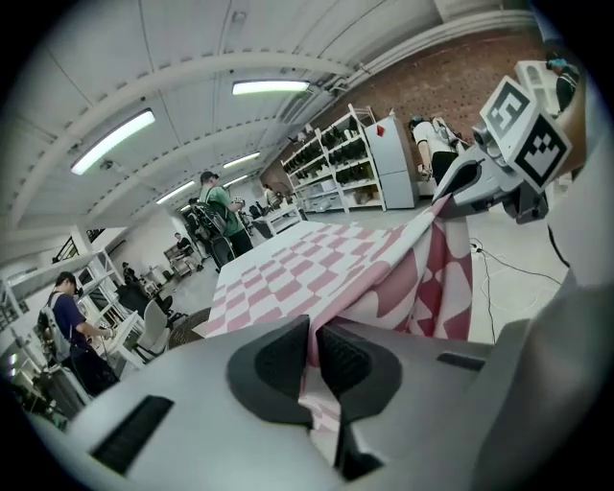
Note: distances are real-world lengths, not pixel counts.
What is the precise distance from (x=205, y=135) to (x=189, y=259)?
13.622ft

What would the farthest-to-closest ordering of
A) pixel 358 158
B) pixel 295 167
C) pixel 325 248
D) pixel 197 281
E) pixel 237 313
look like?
pixel 295 167, pixel 197 281, pixel 358 158, pixel 325 248, pixel 237 313

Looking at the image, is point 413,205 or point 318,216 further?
point 318,216

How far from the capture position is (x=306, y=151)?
10.860ft

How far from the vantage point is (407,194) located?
2.06 m

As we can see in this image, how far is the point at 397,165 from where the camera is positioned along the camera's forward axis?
1918mm

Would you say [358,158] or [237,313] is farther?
[358,158]

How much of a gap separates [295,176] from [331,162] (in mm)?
1937

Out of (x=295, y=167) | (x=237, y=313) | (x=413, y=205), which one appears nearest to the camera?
(x=237, y=313)

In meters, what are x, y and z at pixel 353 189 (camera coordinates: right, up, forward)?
(1.048, 1.222, 3.090)

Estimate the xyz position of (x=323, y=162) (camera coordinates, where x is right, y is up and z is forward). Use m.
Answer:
(0.392, 1.922, 3.174)

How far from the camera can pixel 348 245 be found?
0.54 m

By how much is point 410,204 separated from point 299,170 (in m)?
3.00

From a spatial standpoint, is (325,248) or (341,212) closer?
(325,248)

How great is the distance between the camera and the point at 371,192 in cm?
277.3

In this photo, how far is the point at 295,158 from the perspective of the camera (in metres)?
3.75

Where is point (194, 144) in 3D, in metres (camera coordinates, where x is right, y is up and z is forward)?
(-2.331, 2.045, 2.185)

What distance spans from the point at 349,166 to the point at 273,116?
7.582 ft

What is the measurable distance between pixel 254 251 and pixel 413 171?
275.4 centimetres

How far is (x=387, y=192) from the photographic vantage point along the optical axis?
231.6 centimetres

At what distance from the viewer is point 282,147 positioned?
455.6 cm

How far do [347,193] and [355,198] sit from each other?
0.32 metres

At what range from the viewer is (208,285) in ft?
9.21
